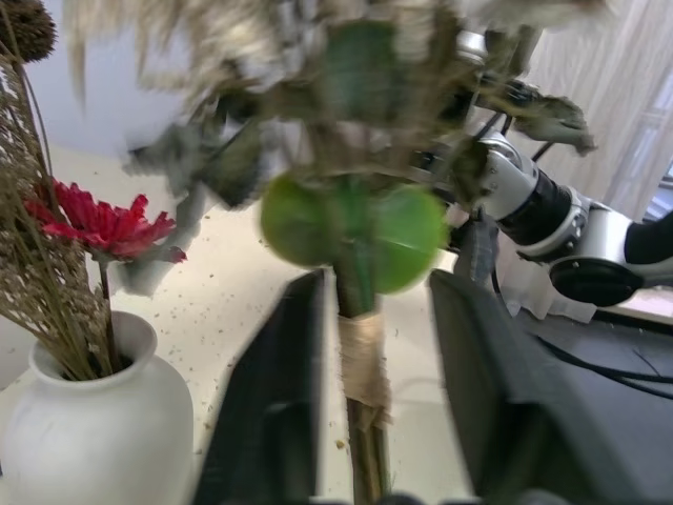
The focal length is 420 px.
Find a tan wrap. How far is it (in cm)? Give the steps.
Position in the image: (361, 334)
Endpoints: (341, 373), (384, 368)
Span in pixels = sqrt((384 - 341)**2 + (373 - 368)**2) = 43 px
Real span ~ 1.1 cm
Depth = focal length * real span / span in pixels = 420 * 1.1 / 43 = 10.7 cm
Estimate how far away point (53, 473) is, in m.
0.160
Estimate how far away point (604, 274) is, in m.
0.318
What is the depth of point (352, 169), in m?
0.082
